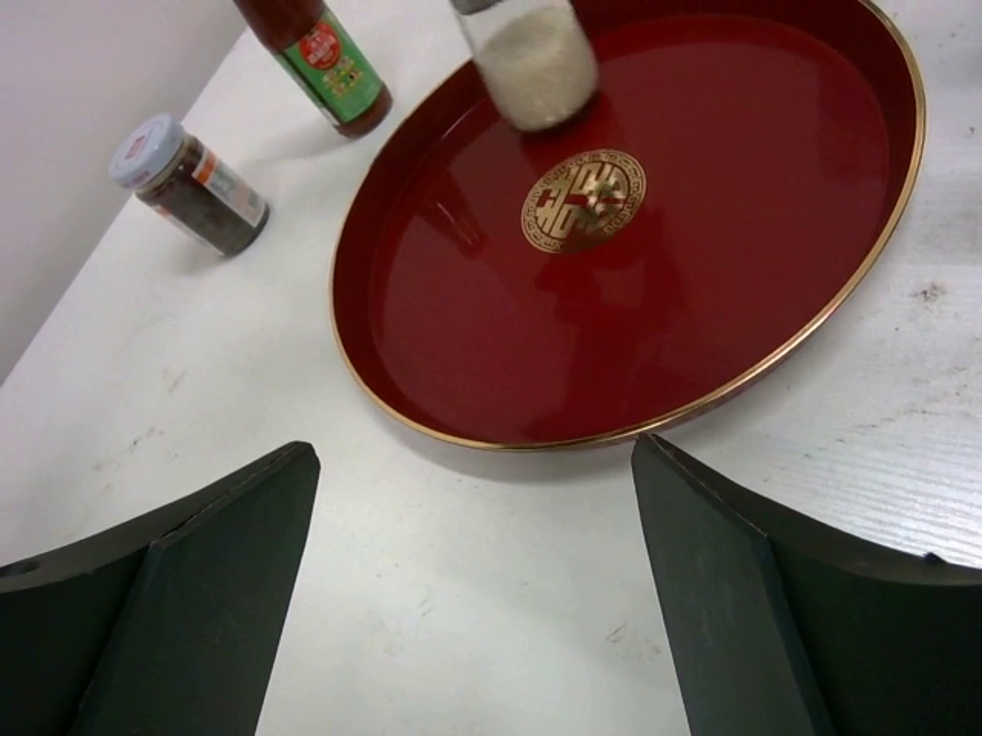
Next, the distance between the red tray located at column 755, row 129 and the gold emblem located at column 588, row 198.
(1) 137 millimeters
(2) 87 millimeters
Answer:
2
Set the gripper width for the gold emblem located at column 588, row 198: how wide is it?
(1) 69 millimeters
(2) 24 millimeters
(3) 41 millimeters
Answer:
1
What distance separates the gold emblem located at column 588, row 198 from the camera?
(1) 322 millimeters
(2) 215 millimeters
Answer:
1
